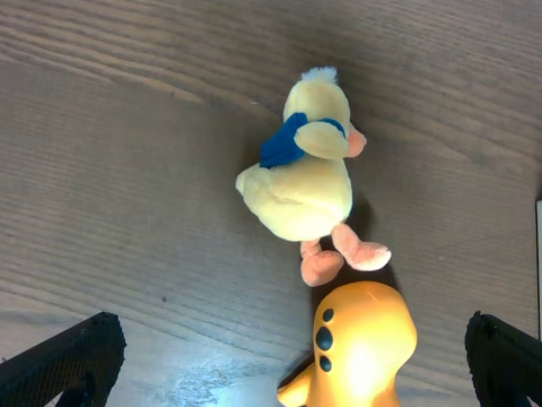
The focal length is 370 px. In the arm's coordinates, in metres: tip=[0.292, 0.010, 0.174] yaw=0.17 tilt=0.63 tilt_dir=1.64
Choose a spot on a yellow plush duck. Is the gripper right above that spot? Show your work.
Yellow plush duck: pixel (294, 188)
Spot straight below the gripper: (270, 291)
Offset right in the image: about 0.011 m
Offset up in the image: about 0.066 m
Image right, in the arm's axes = (cos(yaw), sin(yaw)) = (cos(0.17), sin(0.17)) = (0.986, 0.169)
Image up, in the arm's axes = (-sin(yaw), cos(yaw)) = (-0.169, 0.986)
Move = offset right * image right + offset up * image up = 0.011 * (0.986, 0.169) + 0.066 * (-0.169, 0.986) = (0.000, 0.067) m
New position = tip + move = (0.292, 0.010) + (0.000, 0.067) = (0.292, 0.077) m
Distance to move = sqrt(0.000^2 + 0.067^2) = 0.067 m
Lined up (within 0.02 m)? 0.067 >= 0.02, so no
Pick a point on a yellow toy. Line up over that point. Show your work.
Yellow toy: pixel (364, 328)
Spot straight below the gripper: (270, 291)
Offset right in the image: about 0.055 m
Offset up in the image: about -0.018 m
Image right, in the arm's axes = (cos(yaw), sin(yaw)) = (cos(0.17), sin(0.17)) = (0.986, 0.169)
Image up, in the arm's axes = (-sin(yaw), cos(yaw)) = (-0.169, 0.986)
Move = offset right * image right + offset up * image up = 0.055 * (0.986, 0.169) + (-0.018) * (-0.169, 0.986) = (0.057, -0.008) m
New position = tip + move = (0.292, 0.010) + (0.057, -0.008) = (0.349, 0.002) m
Distance to move = sqrt(0.057^2 + (-0.008)^2) = 0.058 m
Lined up before the move (within 0.02 m)? 0.058 >= 0.02, so no
